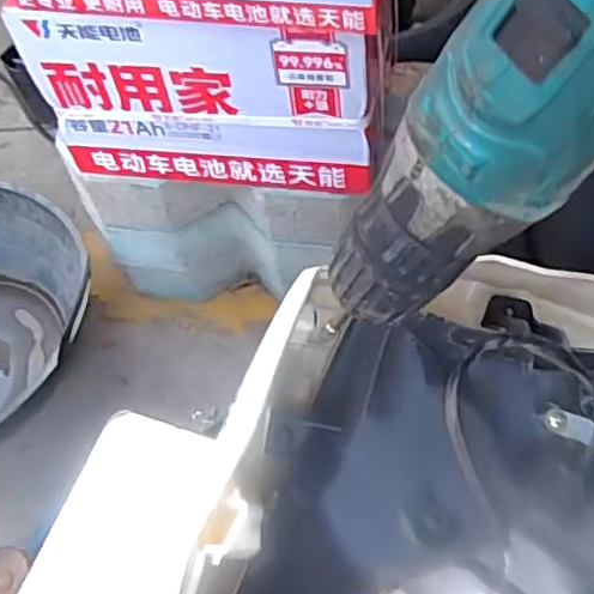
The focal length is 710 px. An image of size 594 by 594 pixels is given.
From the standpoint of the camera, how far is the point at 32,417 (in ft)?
2.763

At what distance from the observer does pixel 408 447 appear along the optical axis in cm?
28.0

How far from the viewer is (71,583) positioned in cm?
41.3

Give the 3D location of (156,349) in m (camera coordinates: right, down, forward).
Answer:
(-0.169, 0.060, 0.878)

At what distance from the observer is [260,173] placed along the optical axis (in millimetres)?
699

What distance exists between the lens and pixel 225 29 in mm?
558

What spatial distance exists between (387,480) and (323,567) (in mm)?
38

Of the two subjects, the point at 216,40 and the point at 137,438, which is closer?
the point at 137,438

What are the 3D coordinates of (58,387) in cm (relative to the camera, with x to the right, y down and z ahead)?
(-27.9, 10.3, 86.0)

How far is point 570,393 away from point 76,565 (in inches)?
11.12

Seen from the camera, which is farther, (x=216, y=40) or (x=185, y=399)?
(x=185, y=399)

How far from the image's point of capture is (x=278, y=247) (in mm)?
783

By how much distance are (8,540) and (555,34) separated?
2.580ft

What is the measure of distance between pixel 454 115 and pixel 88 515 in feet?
1.118

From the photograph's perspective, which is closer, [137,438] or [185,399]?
[137,438]

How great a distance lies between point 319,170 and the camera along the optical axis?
26.78 inches

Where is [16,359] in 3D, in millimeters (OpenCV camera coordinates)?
(-340, 73, 888)

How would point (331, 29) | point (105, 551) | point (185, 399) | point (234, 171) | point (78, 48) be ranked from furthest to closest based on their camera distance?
point (185, 399) > point (234, 171) > point (78, 48) > point (331, 29) > point (105, 551)

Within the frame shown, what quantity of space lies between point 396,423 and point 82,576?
23.1 centimetres

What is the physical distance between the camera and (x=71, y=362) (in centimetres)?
88.0

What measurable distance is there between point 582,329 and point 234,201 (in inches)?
19.49

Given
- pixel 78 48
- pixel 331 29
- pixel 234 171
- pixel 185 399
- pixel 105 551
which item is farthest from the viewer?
pixel 185 399

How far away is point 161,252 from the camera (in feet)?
2.725
